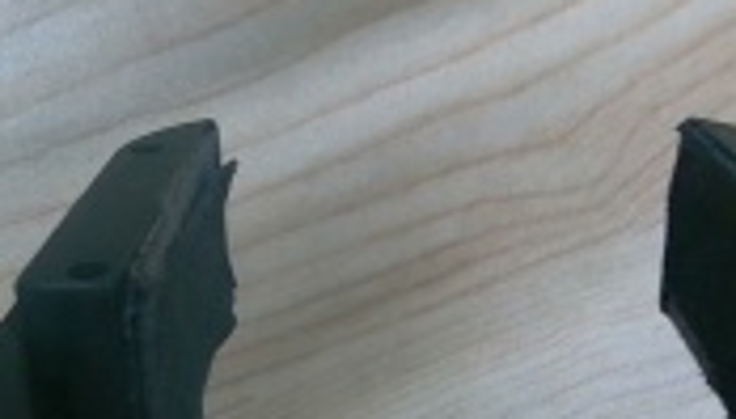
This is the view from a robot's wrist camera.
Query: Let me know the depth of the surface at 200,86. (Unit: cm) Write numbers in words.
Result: Fifteen centimetres.
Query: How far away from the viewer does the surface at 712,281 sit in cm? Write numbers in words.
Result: Ten centimetres.
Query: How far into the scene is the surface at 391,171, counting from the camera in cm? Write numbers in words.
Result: Fifteen centimetres.
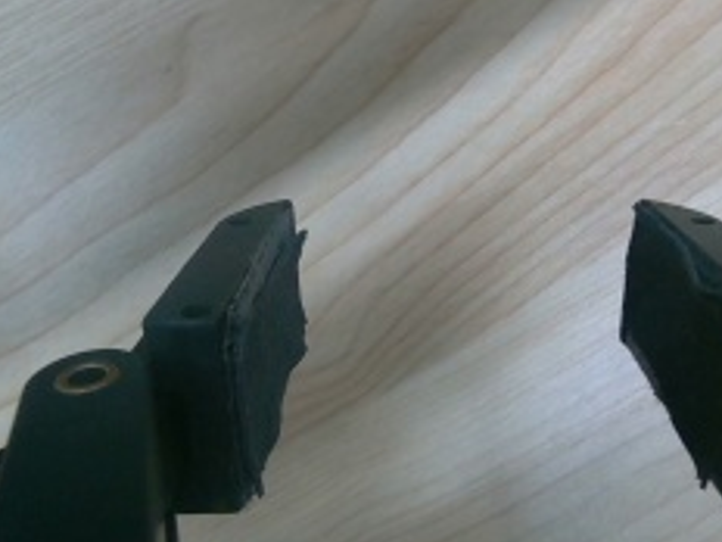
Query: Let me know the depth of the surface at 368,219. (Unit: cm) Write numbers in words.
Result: Fourteen centimetres.
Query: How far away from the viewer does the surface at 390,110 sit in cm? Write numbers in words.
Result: Fourteen centimetres.
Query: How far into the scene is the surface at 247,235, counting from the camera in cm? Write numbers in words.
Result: Ten centimetres.
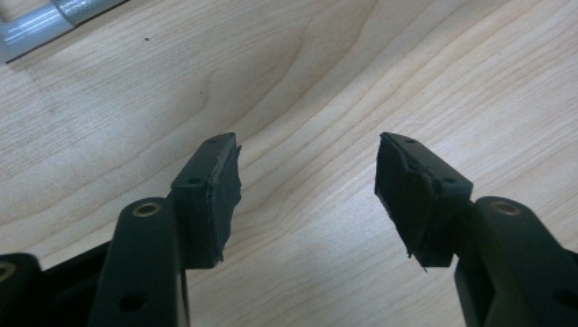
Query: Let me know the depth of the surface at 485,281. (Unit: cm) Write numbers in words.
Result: Seven centimetres.
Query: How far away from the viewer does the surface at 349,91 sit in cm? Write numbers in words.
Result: Fifteen centimetres.
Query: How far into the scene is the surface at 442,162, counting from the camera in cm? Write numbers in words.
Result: Eight centimetres.
